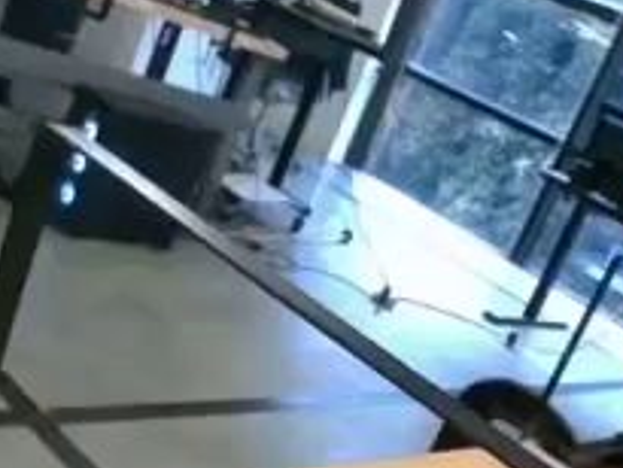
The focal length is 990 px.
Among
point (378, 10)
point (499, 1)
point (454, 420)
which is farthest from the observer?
point (499, 1)

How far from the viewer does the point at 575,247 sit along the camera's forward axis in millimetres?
4099

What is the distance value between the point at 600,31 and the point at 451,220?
106.0cm

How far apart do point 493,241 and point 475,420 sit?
4.372 metres

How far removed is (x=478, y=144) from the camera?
181.02 inches

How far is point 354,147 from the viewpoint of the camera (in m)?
4.954

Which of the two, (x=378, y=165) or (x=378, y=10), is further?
(x=378, y=165)

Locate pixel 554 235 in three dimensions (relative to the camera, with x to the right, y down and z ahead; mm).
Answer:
(1081, 10, 4324)

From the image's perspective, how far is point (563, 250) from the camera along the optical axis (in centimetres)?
410.5

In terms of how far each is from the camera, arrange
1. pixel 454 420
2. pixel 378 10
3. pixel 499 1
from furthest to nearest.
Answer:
pixel 499 1
pixel 378 10
pixel 454 420

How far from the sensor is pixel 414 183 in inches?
187.38

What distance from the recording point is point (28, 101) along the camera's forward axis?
342.8 cm

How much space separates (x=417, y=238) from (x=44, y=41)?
1.837 metres

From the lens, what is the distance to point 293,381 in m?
2.903

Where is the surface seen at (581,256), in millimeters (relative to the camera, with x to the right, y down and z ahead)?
(1139, 98, 4079)

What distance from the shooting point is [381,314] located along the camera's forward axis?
11.504 ft

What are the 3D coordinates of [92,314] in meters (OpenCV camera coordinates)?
(-0.612, 0.233, 2.828)

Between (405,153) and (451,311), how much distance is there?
120.0cm

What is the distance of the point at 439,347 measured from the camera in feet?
11.113

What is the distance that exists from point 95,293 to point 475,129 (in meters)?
2.245

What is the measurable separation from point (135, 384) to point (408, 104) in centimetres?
267.4

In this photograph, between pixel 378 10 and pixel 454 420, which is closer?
pixel 454 420
